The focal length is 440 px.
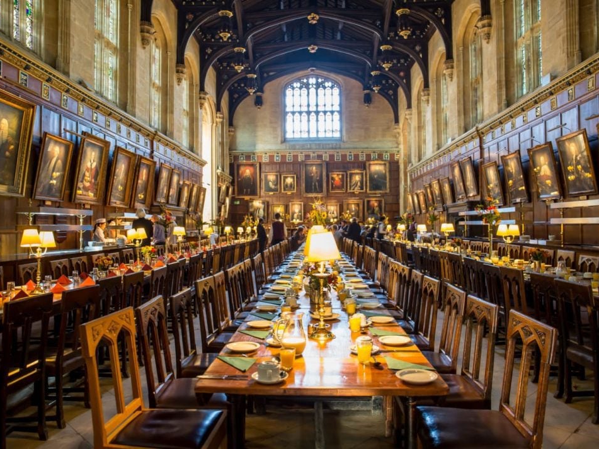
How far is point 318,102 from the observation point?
2445 centimetres

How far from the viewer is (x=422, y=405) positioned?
2.39 m

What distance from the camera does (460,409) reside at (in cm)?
221

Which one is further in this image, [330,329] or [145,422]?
[330,329]

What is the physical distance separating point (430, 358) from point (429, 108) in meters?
16.6

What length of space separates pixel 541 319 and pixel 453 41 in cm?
1281

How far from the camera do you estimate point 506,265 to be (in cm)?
624

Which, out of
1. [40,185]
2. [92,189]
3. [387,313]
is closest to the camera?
[387,313]

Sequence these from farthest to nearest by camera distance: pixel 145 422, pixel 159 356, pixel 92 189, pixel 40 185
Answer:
pixel 92 189 → pixel 40 185 → pixel 159 356 → pixel 145 422

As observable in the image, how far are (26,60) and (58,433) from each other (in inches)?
249

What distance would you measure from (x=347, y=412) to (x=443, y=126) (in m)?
15.3

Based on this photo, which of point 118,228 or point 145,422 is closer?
point 145,422

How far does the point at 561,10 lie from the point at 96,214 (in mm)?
10397

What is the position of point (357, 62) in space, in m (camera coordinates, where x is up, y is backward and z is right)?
(8.54, -23.04, 3.06)

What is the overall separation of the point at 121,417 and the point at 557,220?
8.13m

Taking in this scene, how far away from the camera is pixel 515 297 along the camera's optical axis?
408 cm

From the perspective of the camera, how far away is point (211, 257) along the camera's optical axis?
879cm

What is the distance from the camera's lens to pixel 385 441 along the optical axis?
296 cm

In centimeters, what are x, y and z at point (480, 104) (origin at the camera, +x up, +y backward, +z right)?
(365, -1324, 553)

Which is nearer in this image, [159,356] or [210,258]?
[159,356]

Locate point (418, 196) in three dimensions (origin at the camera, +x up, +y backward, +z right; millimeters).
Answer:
(1195, -18778, 5134)

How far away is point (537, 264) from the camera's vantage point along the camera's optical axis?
5.64m

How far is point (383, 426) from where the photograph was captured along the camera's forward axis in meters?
3.21
